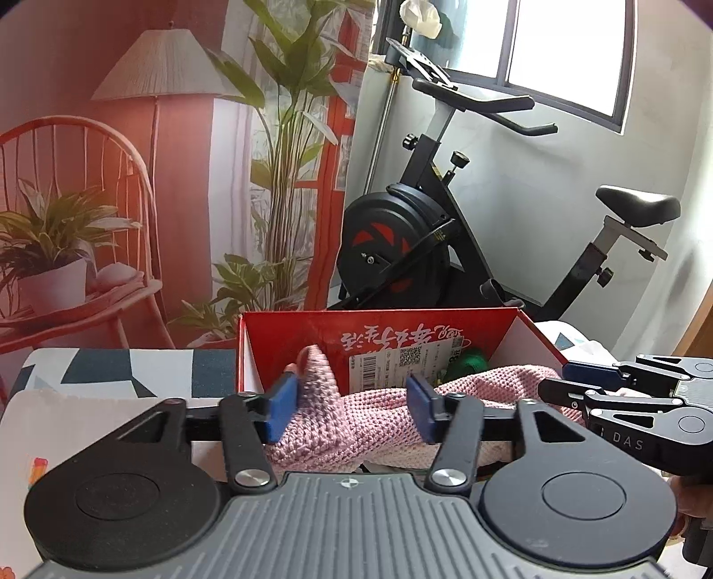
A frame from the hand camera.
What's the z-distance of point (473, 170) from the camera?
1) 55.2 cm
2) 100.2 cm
2
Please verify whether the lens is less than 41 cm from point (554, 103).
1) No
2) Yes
1
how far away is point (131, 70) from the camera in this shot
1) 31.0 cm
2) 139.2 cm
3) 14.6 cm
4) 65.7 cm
1
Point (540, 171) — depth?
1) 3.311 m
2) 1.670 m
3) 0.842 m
3
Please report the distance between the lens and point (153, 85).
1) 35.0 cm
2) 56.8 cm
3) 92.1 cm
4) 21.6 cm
1
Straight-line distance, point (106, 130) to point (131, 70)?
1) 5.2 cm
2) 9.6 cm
2
